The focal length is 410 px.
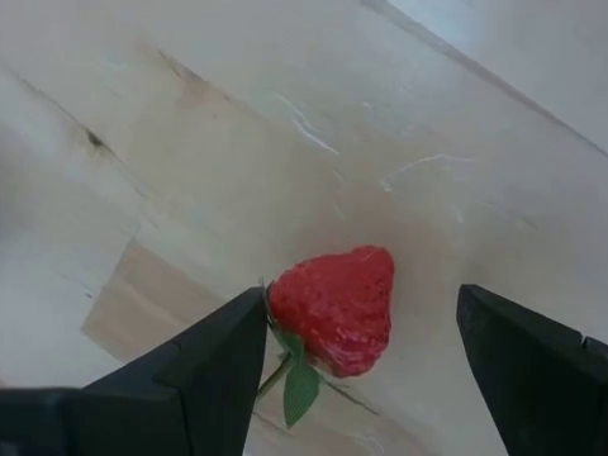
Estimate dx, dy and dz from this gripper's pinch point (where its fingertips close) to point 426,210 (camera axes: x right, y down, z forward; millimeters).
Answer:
(17, -24, 3)

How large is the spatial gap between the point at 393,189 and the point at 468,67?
37 millimetres

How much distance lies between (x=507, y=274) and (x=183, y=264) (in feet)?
0.307

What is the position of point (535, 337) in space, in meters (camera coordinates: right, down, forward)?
(0.042, 0.020, 0.072)

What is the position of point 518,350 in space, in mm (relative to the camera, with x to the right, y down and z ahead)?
(41, 23, 76)

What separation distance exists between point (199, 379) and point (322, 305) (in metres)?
0.038

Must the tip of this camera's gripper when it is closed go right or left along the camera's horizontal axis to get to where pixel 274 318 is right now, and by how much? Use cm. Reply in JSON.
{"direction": "left", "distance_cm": 2.3}

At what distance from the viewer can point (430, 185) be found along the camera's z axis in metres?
0.110

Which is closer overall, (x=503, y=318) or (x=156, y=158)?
(x=503, y=318)

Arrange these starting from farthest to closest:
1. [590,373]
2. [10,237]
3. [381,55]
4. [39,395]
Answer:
[10,237] → [381,55] → [590,373] → [39,395]

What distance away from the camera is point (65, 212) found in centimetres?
13.1

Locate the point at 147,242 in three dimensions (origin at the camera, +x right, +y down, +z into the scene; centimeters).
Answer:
(-4.7, 0.4, 12.8)

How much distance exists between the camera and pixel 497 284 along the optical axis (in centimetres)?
11.0

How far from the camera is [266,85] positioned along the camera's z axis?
11.4 cm

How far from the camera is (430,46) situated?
0.345 ft

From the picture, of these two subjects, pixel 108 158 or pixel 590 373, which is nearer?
pixel 590 373

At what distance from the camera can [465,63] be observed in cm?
10.4

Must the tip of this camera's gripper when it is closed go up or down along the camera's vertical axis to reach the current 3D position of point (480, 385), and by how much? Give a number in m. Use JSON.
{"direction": "down", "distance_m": 0.017}

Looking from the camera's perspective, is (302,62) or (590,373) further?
(302,62)

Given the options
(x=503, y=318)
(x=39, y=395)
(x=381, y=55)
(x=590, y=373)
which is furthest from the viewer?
(x=381, y=55)

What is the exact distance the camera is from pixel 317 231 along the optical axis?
0.117m

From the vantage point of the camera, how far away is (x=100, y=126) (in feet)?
0.410

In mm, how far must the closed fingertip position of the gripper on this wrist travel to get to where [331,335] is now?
18

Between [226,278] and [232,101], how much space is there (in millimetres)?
51

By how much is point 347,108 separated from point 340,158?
0.014 m

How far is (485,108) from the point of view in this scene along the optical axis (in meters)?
0.105

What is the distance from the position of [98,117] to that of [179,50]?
0.032 m
